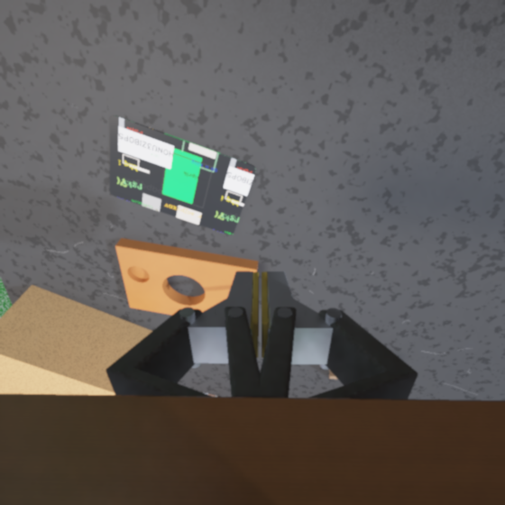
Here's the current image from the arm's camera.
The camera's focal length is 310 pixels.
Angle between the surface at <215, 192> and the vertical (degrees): 90
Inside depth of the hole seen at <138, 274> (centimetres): 0.4
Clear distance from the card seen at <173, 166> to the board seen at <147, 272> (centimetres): 2.0
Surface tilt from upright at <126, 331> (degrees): 0
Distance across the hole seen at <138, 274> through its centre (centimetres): 1.7
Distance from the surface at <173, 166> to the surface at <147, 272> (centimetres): 9.4
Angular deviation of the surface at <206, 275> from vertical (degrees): 90
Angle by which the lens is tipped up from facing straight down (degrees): 40
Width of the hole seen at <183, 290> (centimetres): 3.5
